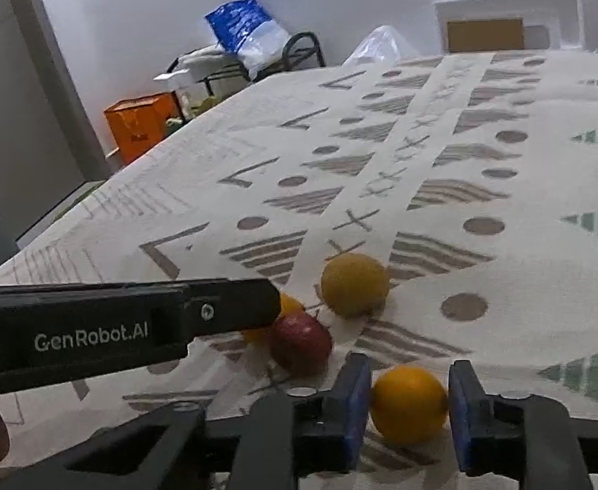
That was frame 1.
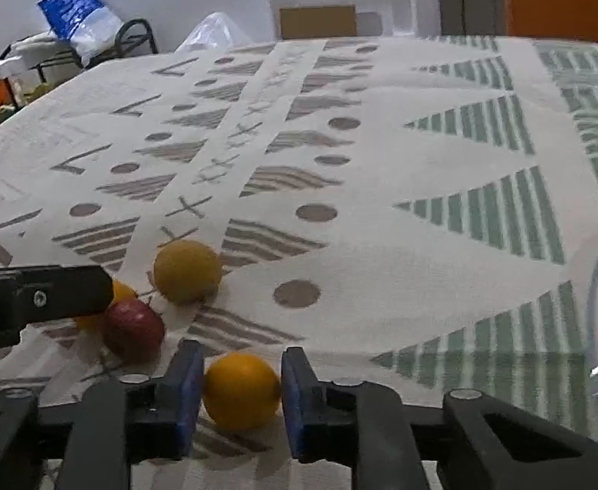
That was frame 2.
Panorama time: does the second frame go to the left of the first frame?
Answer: no
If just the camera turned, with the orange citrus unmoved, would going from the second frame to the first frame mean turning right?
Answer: no
